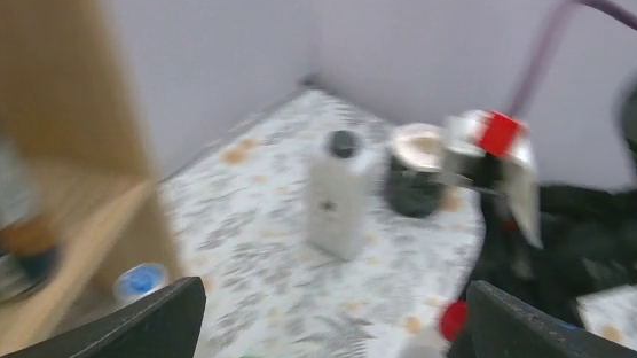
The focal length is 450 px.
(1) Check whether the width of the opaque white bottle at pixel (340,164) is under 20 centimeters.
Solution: Yes
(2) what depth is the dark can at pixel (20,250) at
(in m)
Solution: ~0.279 meters
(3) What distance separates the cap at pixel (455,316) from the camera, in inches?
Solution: ~13.3 inches
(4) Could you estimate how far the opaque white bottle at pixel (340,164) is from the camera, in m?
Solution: ~0.500 meters
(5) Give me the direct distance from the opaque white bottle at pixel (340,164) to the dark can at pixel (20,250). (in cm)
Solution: ~31.2 centimeters
